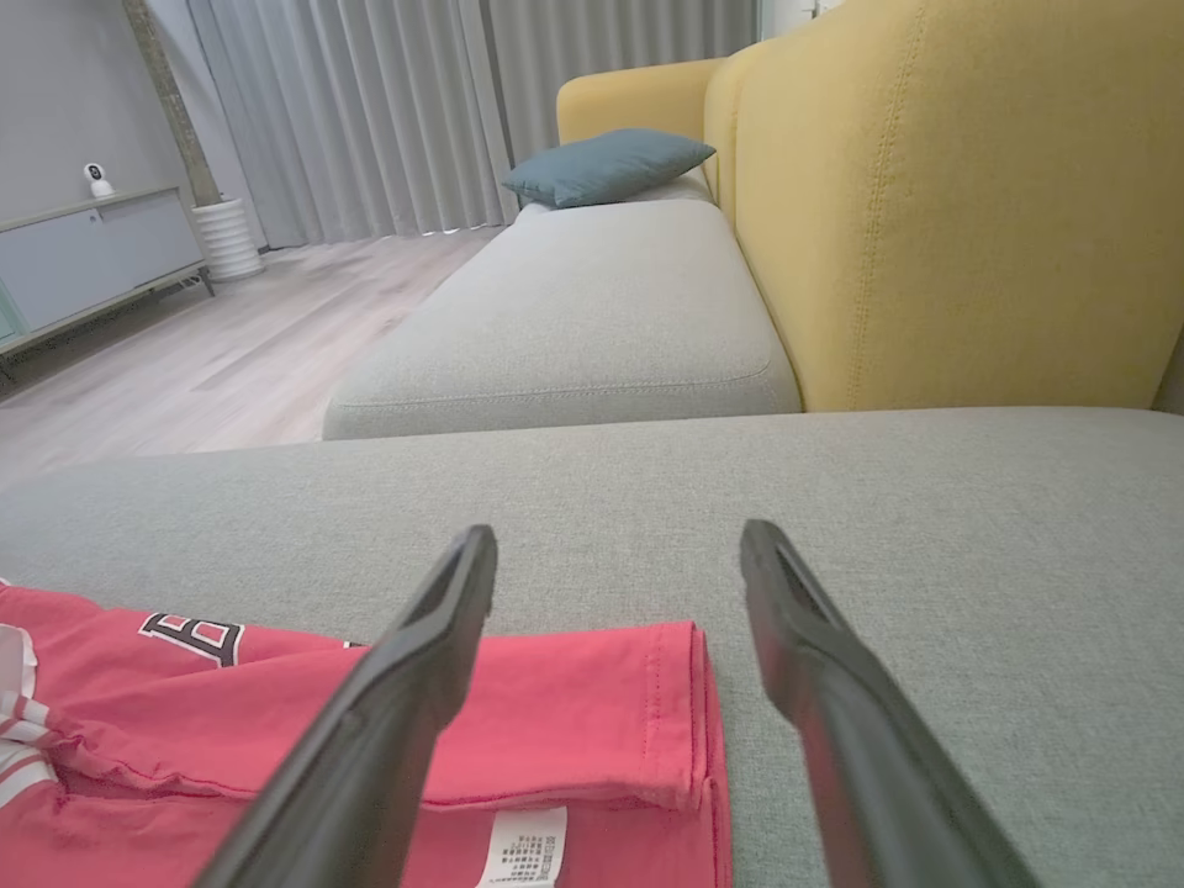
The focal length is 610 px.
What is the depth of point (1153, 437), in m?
0.408
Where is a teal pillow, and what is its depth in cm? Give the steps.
Position in the image: (595, 170)
Edges: (518, 193), (697, 142)
Apparent span = sqrt((697 - 518)**2 + (193 - 142)**2) = 186 px
Actual span ~ 52.0 cm
Distance = focal length * actual span / apparent span = 610 * 52.0 / 186 = 170.5 cm
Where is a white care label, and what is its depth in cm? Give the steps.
Position in the image: (529, 830)
Edges: (490, 847), (563, 847)
Apparent span = 563 - 490 = 73 px
Actual span ~ 2.5 cm
Distance = focal length * actual span / apparent span = 610 * 2.5 / 73 = 20.9 cm
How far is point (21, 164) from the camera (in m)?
2.268
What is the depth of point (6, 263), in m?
1.907
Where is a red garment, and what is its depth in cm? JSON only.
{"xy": [173, 701], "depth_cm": 26.7}
